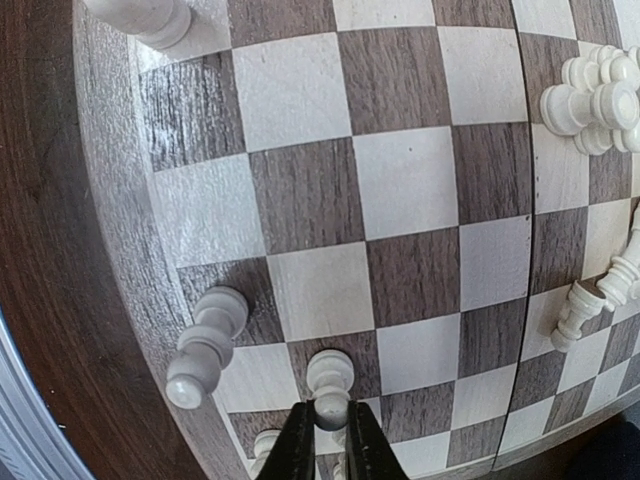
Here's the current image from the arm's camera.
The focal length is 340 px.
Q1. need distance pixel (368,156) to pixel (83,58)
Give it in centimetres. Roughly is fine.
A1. About 10 centimetres, straight-line.

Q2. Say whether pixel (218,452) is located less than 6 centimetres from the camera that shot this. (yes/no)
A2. No.

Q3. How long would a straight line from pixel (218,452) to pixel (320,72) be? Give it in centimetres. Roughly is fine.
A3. approx 15 centimetres

